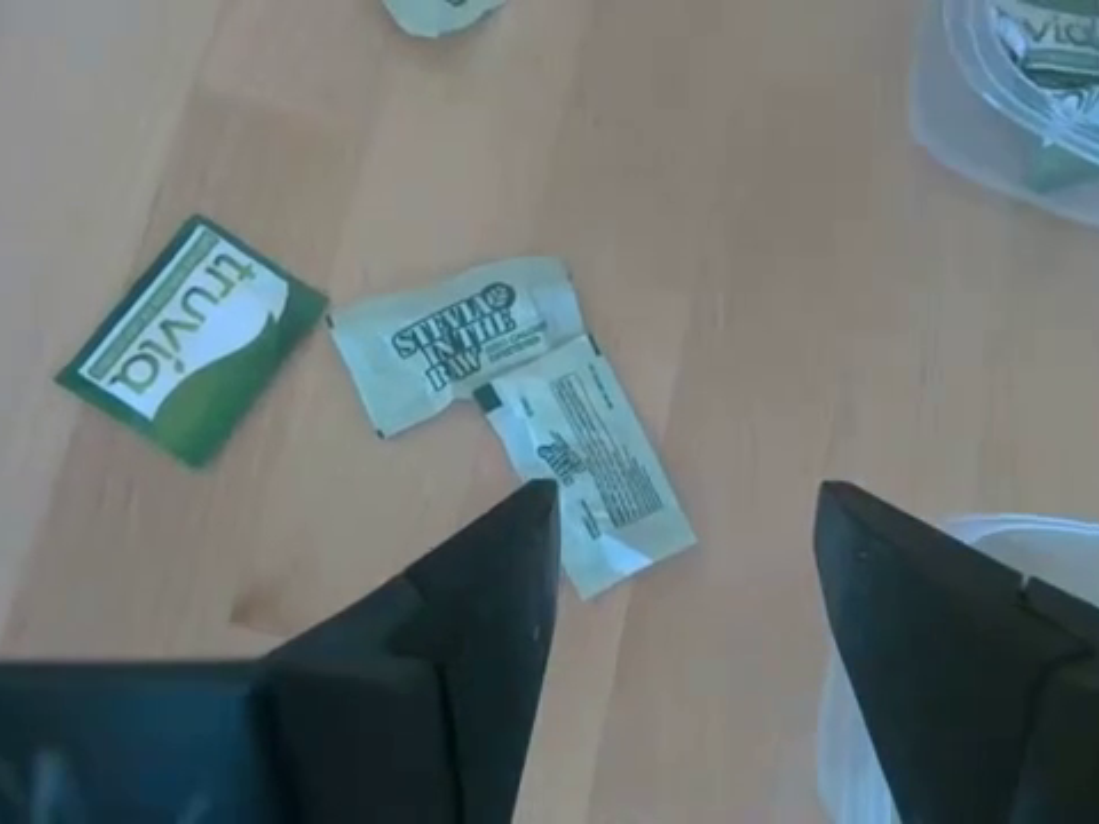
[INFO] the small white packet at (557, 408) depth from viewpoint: 19.4 centimeters
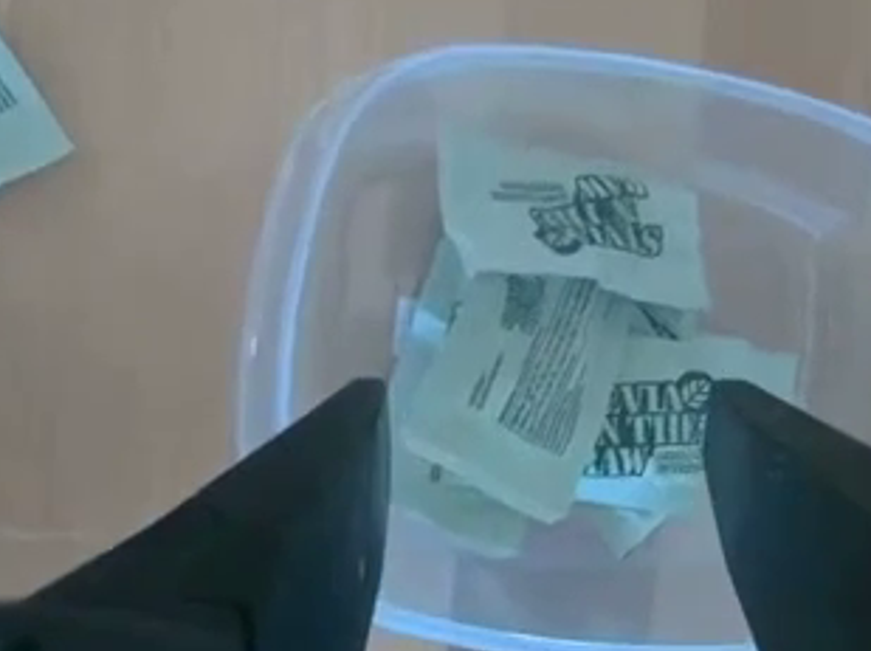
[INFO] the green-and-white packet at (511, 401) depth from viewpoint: 17.5 centimeters
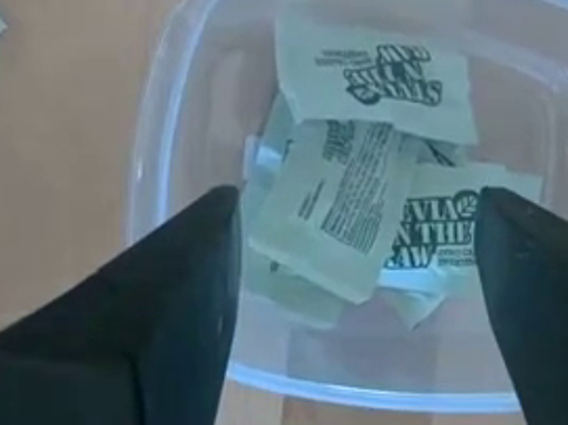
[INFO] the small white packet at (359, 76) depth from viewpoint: 17.6 centimeters
